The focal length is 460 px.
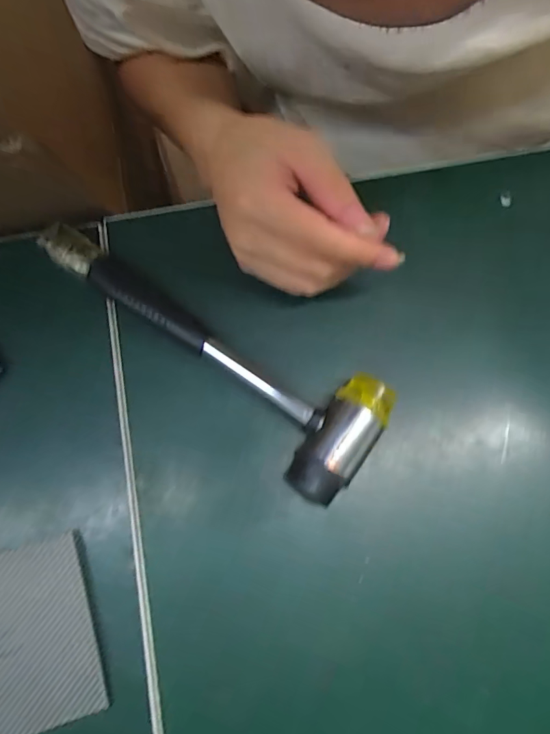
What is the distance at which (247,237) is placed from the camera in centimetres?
26.2

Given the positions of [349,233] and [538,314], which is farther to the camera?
[538,314]

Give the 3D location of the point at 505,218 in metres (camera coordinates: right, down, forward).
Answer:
(0.217, -0.139, 0.433)

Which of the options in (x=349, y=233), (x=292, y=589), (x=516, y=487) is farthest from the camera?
(x=516, y=487)

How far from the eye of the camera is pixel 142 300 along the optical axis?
0.964 ft

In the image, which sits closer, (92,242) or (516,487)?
(92,242)

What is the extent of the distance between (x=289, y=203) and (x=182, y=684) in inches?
10.85

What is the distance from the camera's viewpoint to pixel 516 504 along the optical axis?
1.208 ft

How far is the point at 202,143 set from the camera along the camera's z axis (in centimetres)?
30.5

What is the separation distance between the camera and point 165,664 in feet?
0.859

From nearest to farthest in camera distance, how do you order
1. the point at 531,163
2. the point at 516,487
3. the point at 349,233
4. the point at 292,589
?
the point at 349,233 < the point at 292,589 < the point at 516,487 < the point at 531,163

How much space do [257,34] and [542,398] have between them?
36.7cm

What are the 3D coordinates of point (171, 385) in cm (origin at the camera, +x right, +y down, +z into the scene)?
(-6.8, 1.2, 30.2)

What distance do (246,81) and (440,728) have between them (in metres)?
0.511

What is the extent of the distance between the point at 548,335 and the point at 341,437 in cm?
26.6

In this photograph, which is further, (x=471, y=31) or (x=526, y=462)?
(x=526, y=462)

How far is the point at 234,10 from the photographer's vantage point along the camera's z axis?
306mm

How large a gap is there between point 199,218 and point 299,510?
0.233 meters

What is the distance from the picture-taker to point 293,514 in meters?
0.316

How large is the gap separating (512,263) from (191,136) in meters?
0.310

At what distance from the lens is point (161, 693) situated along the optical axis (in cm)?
25.8

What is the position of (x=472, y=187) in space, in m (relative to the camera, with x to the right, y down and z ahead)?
(0.188, -0.171, 0.439)

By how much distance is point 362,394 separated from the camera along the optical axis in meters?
0.275
